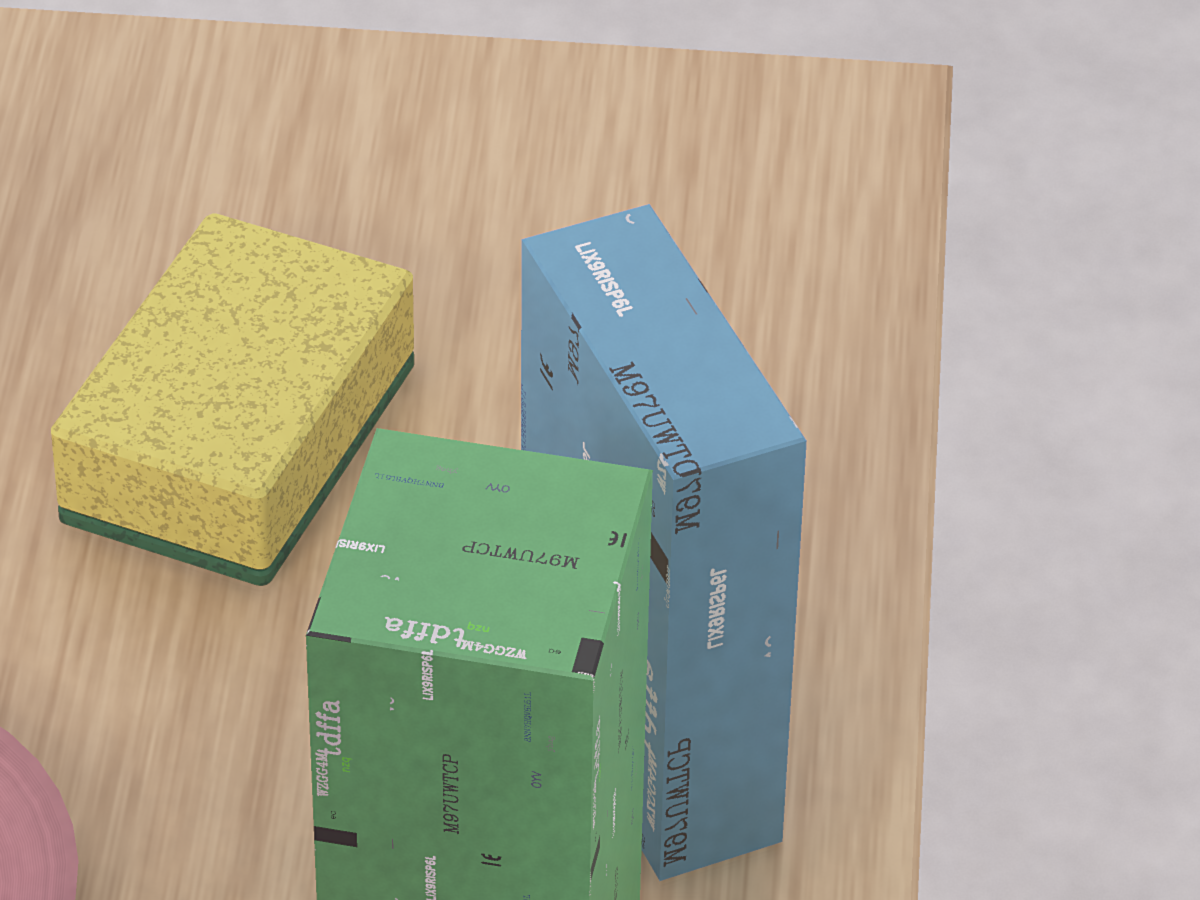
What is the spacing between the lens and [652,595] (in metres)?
1.267

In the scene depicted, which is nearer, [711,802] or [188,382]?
[711,802]

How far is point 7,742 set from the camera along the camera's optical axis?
134.4 cm

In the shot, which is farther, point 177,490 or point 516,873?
point 177,490

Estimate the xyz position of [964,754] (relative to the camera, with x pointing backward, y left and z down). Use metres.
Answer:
(-2.416, -0.182, 0.152)

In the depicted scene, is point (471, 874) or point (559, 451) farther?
point (559, 451)

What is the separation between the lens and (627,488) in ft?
3.869

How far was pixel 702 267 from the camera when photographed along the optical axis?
1.515 m

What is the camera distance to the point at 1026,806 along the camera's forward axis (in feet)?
7.845

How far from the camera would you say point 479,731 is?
1.155 metres

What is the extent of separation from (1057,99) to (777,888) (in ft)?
4.923

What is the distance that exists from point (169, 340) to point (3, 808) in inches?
6.61

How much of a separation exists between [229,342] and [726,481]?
0.246 metres

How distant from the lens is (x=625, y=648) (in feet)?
3.887

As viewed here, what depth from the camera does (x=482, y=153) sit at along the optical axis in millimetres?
1553

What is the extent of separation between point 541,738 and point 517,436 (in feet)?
1.037

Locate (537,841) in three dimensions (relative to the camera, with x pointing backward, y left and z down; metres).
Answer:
(-1.178, 0.015, 0.095)

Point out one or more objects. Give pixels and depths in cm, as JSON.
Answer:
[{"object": "sponge", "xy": [234, 399], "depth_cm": 141.3}]
